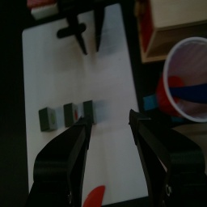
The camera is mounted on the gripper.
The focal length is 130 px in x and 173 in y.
[request] Camera distance of the spot at pixel (181, 24) (m)? Format: JSON
[reply] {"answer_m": 0.208}
[request] Which one is more in the foreground, the spot at pixel (182, 123) or the blue knife at (195, 94)? Format: JSON
[reply] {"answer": "blue knife at (195, 94)"}
[request] Please determine how far apart the spot at pixel (185, 88) and the spot at pixel (185, 10) are. Give it in m. Format: JSON
[reply] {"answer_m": 0.098}
[request] How far back from the lens is the spot at pixel (24, 100) (m)? Format: JSON
[reply] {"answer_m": 0.319}
[request] The blue knife at (195, 94) to the spot at pixel (84, 31), how far (m)? Format: JSON
[reply] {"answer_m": 0.271}
[request] Distance of the spot at pixel (181, 24) relative to the spot at pixel (182, 123) (m)? Format: JSON
[reply] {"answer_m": 0.155}
